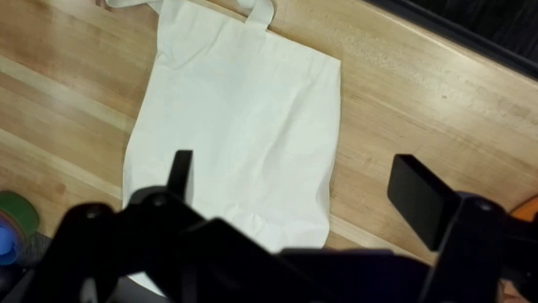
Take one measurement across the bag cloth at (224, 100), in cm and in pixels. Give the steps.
Real size ≈ 23.1 cm
Opposite edges: (143, 100), (339, 100)
Apparent size = 339 − 143 = 196 px
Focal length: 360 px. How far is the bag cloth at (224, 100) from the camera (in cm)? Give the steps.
Depth = focal length × real size / apparent size = 360 × 23.1 / 196 = 42.4 cm
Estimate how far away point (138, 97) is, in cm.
48.8
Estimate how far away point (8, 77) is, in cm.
52.7
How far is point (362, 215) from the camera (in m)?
0.488
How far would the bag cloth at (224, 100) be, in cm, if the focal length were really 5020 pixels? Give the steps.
Depth = focal length × real size / apparent size = 5020 × 23.1 / 196 = 591.6 cm
